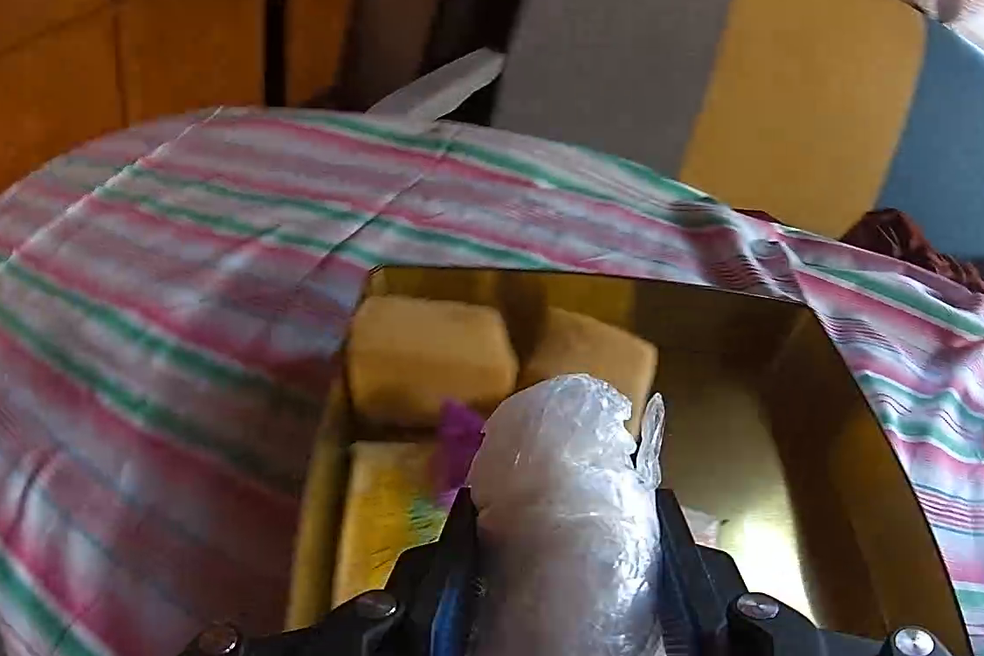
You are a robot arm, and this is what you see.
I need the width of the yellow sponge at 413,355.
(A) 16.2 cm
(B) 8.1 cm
B
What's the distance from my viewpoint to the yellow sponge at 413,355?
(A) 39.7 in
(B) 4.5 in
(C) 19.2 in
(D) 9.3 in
D
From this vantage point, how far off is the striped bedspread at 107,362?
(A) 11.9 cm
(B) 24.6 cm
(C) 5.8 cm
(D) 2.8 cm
B
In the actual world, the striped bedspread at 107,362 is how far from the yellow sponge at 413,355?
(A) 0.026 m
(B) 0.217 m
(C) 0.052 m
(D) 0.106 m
B
